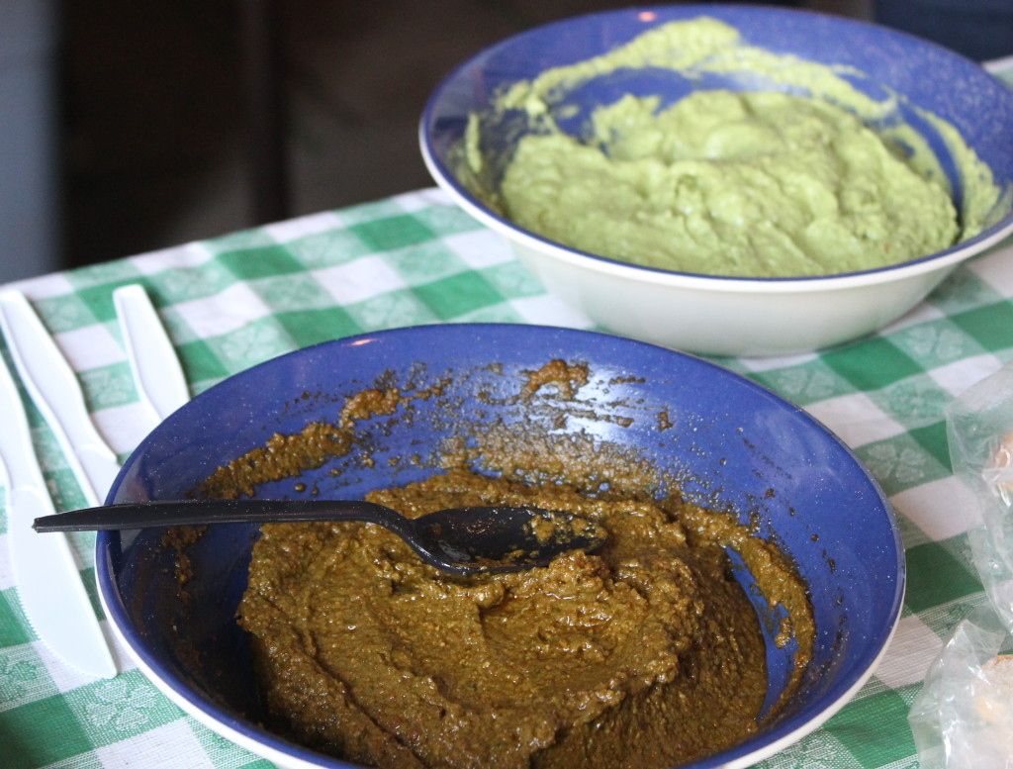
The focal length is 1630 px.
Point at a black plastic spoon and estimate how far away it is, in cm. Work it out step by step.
Position in the image: (422, 535)
Edges: (38, 519), (604, 539)
Size in pixels = √((604 - 38)² + (539 - 519)²) = 566 px
Physical size ≈ 16.1 cm
Depth = focal length · physical size / size in pixels = 1630 · 16.1 / 566 = 46.4 cm
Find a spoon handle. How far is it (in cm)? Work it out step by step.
Position in the image: (213, 514)
Edges: (37, 520), (392, 511)
Size in pixels = √((392 - 37)² + (520 - 511)²) = 355 px
Physical size ≈ 9.3 cm
Depth = focal length · physical size / size in pixels = 1630 · 9.3 / 355 = 42.7 cm
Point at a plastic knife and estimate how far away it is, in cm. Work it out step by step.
Position in the image: (150, 352)
Edges: (127, 286), (170, 413)
Size in pixels = √((170 - 127)² + (413 - 286)²) = 134 px
Physical size ≈ 4.6 cm
Depth = focal length · physical size / size in pixels = 1630 · 4.6 / 134 = 56.0 cm
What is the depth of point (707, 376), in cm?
48.1
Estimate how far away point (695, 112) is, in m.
0.67
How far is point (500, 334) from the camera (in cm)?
49.3
